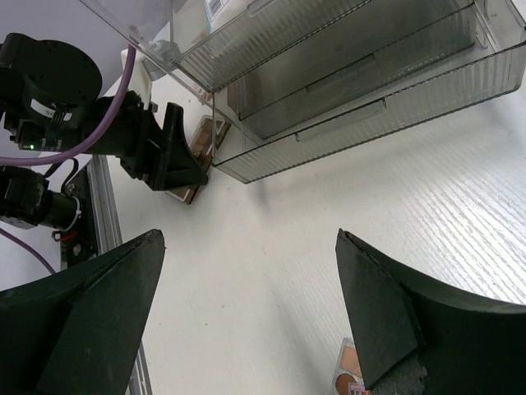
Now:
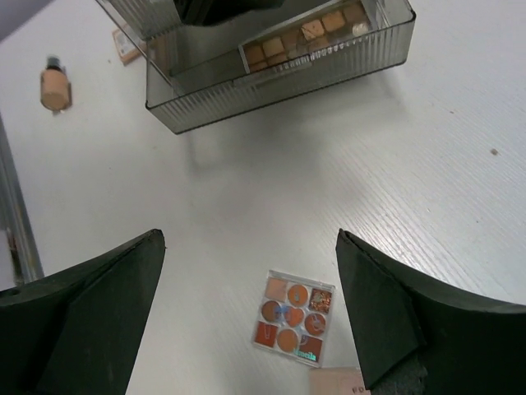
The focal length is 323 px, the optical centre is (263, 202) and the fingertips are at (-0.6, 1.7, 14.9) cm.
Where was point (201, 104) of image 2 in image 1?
[268, 156]
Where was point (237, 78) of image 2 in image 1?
[302, 131]
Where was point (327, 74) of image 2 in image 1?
[409, 113]
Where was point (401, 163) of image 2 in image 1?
[515, 214]
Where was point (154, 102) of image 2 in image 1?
[221, 159]
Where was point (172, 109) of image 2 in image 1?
[238, 162]
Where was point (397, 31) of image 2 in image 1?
[504, 57]
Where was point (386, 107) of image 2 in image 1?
[492, 139]
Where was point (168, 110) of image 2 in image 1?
[235, 164]
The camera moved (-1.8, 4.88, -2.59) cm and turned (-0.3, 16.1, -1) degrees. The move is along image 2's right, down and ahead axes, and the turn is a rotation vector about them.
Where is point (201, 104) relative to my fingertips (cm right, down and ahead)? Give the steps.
Same point in image 1: (268, 156)
Lens distortion: small
With the camera's turn undone = (268, 156) rotated by (0.3, -16.1, 1) degrees = (176, 152)
Parallax in y = 152 - 104 = 48 px
Pixels from centre = 152 - 202 = -50 px
Depth = (focal length * move down - pixels from centre * move ahead) / parallax = (323 * 4.88 - (-50) * (-2.59)) / 48 = (1576.24 - 129.5) / 48 = 1446.74 / 48 = 30.1 cm
Right of the camera = (x - centre x) * depth / focal length = (201 - 263) * 30.1 / 323 = -5.8 cm
Down from the camera = (y - centre y) * depth / focal length = (104 - 202) * 30.1 / 323 = -9.1 cm
Offset = (right, down, depth) - fingertips = (-5.8, -9.1, 30.1) - (-0.6, 1.7, 14.9) = (-5.2, -10.8, 15.2) cm
Would the fingertips close on that exact spot? no
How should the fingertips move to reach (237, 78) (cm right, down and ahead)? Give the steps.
Same point in image 1: (302, 131)
Lens distortion: small
With the camera's turn undone = (302, 131) rotated by (0.3, -16.1, 1) degrees = (212, 129)
Parallax in y = 129 - 78 = 51 px
Pixels from centre = 129 - 202 = -73 px
Depth = (focal length * move down - pixels from centre * move ahead) / parallax = (323 * 4.88 - (-73) * (-2.59)) / 51 = (1576.24 - 189.07) / 51 = 1387.17 / 51 = 27.2 cm
Right of the camera = (x - centre x) * depth / focal length = (237 - 263) * 27.2 / 323 = -2.2 cm
Down from the camera = (y - centre y) * depth / focal length = (78 - 202) * 27.2 / 323 = -10.4 cm
Offset = (right, down, depth) - fingertips = (-2.2, -10.4, 27.2) - (-0.6, 1.7, 14.9) = (-1.6, -12.1, 12.3) cm
Would the fingertips close on that exact spot? no
